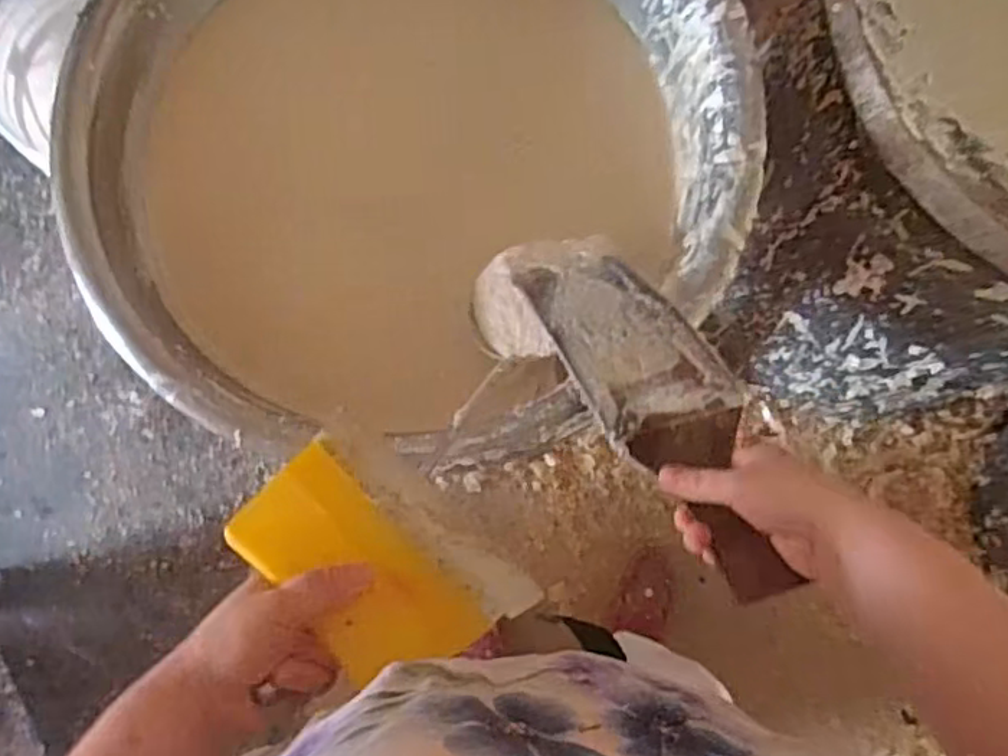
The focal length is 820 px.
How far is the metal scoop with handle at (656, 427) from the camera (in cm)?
57.4
